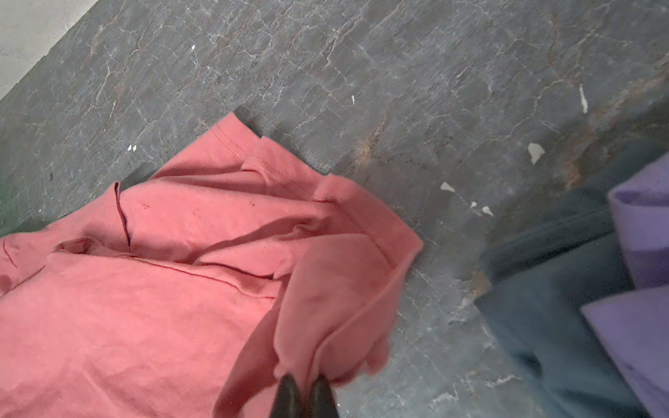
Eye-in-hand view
Query: From the camera, how far is point column 16, row 266 (millimeters)?
Result: 309 mm.
Query: How far is it from point column 662, row 296 over to point column 16, row 266 (millimeters)?
Result: 465 mm.
Query: For this image, determine the depth of point column 542, row 83. [millimeters]
Result: 194 mm.
Query: the depth at point column 386, row 404 (millimeters)?
Result: 194 mm.
Query: Can you tell how far point column 542, row 56 is from the camera (millimeters)?
Result: 196 mm.
Query: Give the depth of point column 662, row 296 relative to the camera. [millimeters]
Result: 105 mm.
Query: Checking: how far is point column 191, row 144 from point column 587, row 95 (millimeters)?
Result: 270 mm.
